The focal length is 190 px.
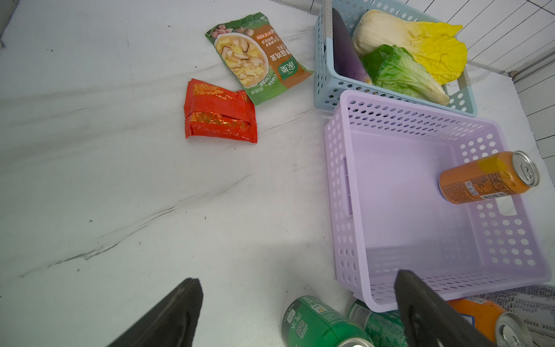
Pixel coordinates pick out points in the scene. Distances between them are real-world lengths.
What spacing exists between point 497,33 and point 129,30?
0.823 m

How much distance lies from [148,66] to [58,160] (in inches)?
6.10

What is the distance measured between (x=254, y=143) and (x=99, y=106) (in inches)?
7.80

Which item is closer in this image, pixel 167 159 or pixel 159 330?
pixel 159 330

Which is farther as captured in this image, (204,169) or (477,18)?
(477,18)

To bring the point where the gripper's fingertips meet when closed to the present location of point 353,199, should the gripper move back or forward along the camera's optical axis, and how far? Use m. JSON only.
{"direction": "forward", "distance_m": 0.128}

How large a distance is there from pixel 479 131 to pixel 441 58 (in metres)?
0.149

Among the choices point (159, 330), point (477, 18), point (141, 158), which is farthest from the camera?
point (477, 18)

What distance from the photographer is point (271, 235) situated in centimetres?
26.8

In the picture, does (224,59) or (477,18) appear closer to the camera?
(224,59)

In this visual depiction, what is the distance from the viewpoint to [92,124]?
0.238 metres

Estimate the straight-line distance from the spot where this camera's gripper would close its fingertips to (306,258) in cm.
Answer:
19.1

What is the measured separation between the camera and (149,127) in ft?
0.841

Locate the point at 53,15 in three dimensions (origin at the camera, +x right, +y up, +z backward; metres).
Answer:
(-0.305, 0.195, -0.258)

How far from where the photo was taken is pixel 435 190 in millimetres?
379

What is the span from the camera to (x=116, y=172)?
232 millimetres

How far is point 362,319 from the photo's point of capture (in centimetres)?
23.8

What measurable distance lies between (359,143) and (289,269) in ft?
0.762

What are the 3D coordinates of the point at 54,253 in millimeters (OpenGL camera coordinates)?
(-235, -76, -198)

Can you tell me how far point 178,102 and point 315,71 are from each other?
23.8cm

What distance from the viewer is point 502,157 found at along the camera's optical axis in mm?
289

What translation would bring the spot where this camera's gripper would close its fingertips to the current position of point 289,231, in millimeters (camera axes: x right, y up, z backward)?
(7, -26, -182)

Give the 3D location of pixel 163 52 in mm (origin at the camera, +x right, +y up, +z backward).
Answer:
(-181, 169, -290)

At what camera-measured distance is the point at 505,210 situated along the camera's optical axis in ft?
1.129

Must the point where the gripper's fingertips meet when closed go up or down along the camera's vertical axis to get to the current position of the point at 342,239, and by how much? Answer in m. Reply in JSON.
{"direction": "down", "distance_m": 0.031}

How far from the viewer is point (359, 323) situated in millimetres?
240

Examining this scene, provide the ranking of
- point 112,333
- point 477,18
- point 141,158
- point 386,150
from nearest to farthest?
point 112,333 → point 141,158 → point 386,150 → point 477,18
